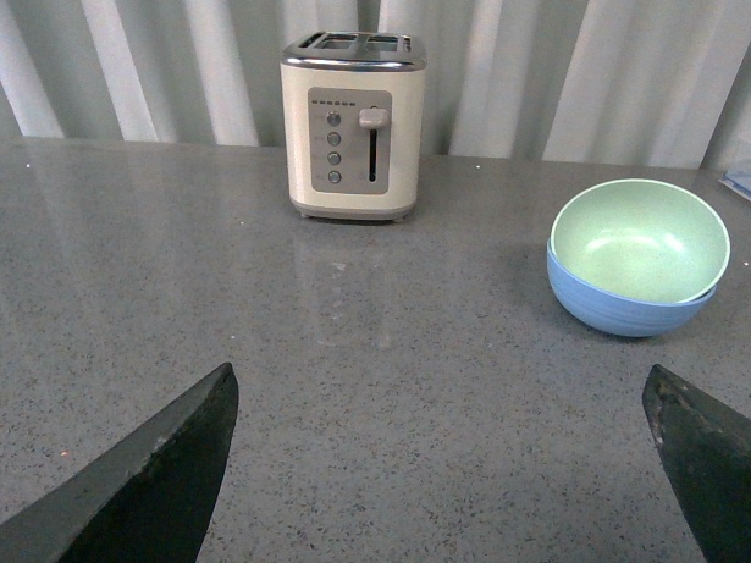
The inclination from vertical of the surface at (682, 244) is 9°.
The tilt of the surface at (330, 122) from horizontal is 89°.
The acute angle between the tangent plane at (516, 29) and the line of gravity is 7°.
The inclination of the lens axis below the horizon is 32°.
